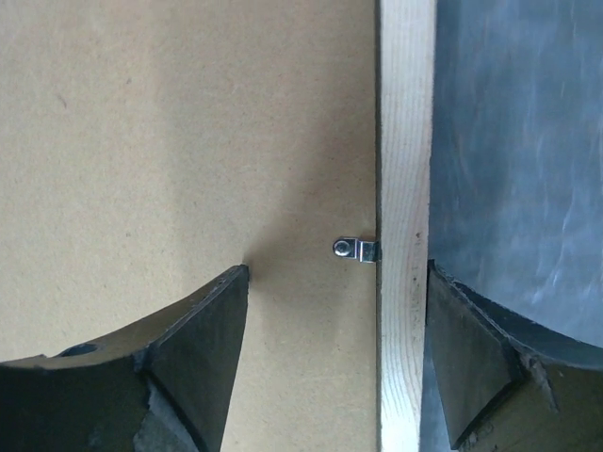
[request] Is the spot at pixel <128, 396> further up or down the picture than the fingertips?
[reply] Down.
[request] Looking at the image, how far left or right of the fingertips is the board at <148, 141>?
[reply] Left 6.4 cm.
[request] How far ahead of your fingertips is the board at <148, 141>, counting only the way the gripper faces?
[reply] Approximately 3.0 cm.
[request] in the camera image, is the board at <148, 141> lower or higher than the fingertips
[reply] Higher.
